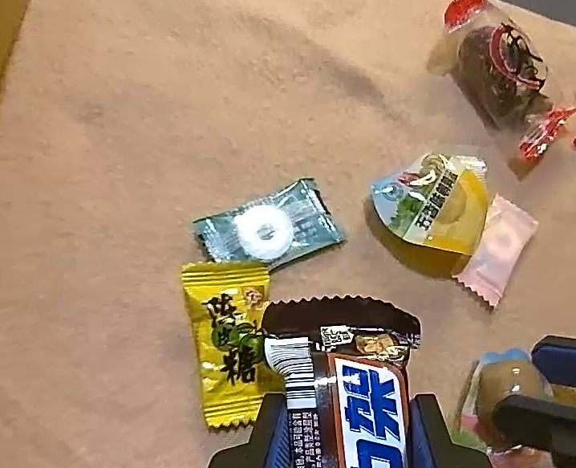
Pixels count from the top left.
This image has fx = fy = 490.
Could you estimate how far the point at x=255, y=291 is from the camera (cm)? Number only.
14.9
Is the separation between the point at x=253, y=346 and the camera under 8.4 centimeters?
no
How far does the camera sit from the point at x=326, y=352 (cm)? Number only.
11.5
Can you tell how far the point at x=138, y=261 is from the camera (cm)? Number only.
14.9
What's the camera depth reading for the point at x=252, y=155 (cm)? Number only.
17.2
Give me the depth of the point at x=528, y=190. (in cm) Number only.
19.6
What's the range from the camera to the point at x=78, y=68 (cm)? Number only.
17.1
